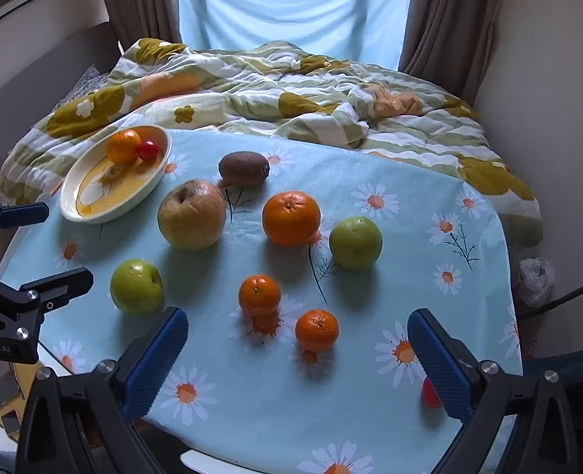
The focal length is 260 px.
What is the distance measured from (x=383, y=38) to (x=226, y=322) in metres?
1.589

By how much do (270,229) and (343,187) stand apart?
126mm

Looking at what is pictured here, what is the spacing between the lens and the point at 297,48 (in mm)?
1073

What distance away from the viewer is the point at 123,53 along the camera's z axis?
107.4cm

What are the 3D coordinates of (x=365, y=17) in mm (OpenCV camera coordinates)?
(401, -1204, 1009)

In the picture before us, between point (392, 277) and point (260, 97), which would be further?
point (260, 97)

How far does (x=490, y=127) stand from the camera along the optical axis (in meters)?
0.869

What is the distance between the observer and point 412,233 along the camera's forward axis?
286 mm

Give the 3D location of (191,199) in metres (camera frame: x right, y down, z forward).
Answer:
(-0.093, -0.035, 0.227)

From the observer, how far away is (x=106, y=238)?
0.276 metres

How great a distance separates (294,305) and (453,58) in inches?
58.48

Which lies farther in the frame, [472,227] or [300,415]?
[472,227]

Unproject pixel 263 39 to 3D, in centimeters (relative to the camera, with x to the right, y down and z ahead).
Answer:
(-16.9, -115.1, 119.7)

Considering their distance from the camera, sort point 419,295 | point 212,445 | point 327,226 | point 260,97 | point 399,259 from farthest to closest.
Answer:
point 260,97 > point 327,226 > point 399,259 > point 419,295 > point 212,445

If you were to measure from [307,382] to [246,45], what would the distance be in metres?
1.658

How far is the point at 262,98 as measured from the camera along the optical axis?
0.720 m

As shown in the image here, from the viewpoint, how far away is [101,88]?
0.748 meters

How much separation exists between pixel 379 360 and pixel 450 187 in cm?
27.3

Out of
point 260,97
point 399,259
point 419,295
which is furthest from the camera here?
point 260,97

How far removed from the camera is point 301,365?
20.7 centimetres

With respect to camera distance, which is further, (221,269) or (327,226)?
(327,226)

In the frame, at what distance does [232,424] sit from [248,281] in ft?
0.420

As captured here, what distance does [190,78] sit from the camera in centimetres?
76.8
